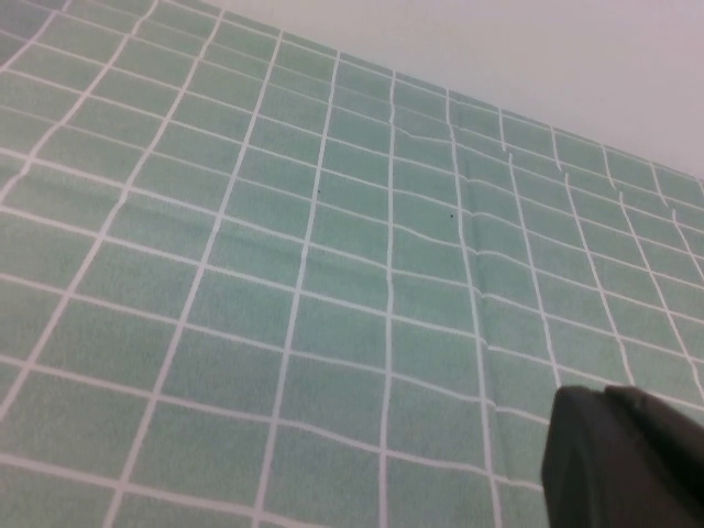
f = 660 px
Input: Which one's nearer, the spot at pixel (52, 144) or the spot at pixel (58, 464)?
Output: The spot at pixel (58, 464)
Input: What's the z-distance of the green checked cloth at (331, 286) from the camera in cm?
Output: 39.4 cm
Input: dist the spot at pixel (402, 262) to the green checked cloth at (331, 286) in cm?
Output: 6.3 cm
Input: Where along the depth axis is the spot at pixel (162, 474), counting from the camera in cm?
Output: 27.4 cm
